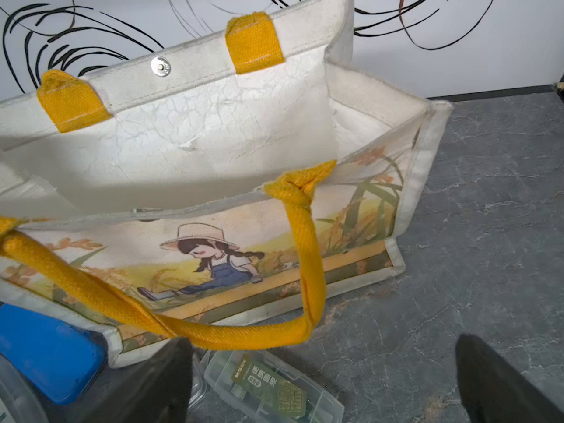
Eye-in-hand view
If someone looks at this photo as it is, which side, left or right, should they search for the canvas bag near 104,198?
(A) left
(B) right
A
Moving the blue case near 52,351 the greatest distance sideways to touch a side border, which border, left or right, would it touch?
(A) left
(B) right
B
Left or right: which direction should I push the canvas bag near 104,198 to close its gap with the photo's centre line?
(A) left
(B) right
B
